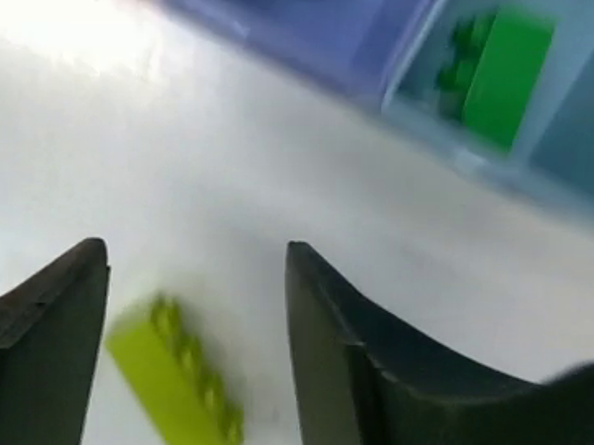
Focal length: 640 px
1. Moving sideways, through which edge could the lime green brick located at <189, 406> leave the frame after the shorter trip: left or right?
[a] right [b] left
[b]
2. Suppose the lime green brick located at <189, 406> moved straight down the image without any sideways drift. Would it end up in the right half of the frame?
[a] yes [b] no
[b]
